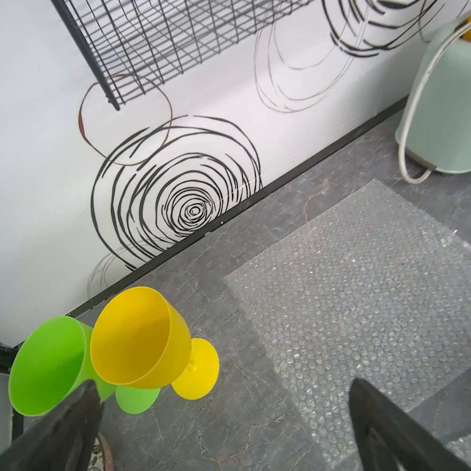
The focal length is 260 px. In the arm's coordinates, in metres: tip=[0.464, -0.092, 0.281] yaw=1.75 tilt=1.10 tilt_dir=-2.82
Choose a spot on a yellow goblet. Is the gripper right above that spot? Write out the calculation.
Yellow goblet: at (139, 338)
Going straight down, the gripper lands at: (284, 421)
Error right in the picture ≈ -0.136 m
Error up in the picture ≈ 0.068 m
Picture right, in the arm's axes = (cos(yaw), sin(yaw)) = (cos(1.75), sin(1.75)) = (-0.178, 0.984)
Picture up, in the arm's axes = (-sin(yaw), cos(yaw)) = (-0.984, -0.178)
Move = error right × picture right + error up × picture up = -0.136 × (-0.178, 0.984) + 0.068 × (-0.984, -0.178) = (-0.043, -0.146) m
Goal = tip + move = (0.464, -0.092) + (-0.043, -0.146) = (0.421, -0.238) m
Length of the move = √((-0.043)² + (-0.146)²) = 0.152 m
Lined up (within 0.02 m)? 0.152 ≥ 0.02, so no
